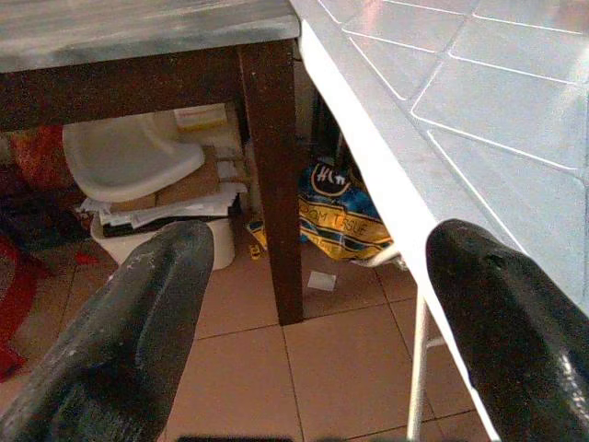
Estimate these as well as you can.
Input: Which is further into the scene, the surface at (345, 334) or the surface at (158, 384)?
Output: surface at (345, 334)
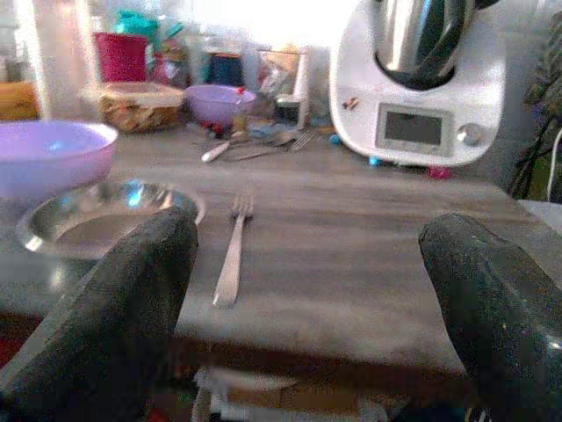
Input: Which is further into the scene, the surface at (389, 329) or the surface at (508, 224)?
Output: surface at (508, 224)
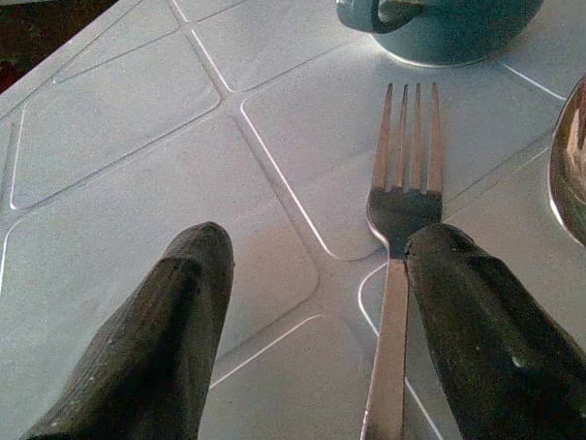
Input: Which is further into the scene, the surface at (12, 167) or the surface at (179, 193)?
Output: surface at (12, 167)
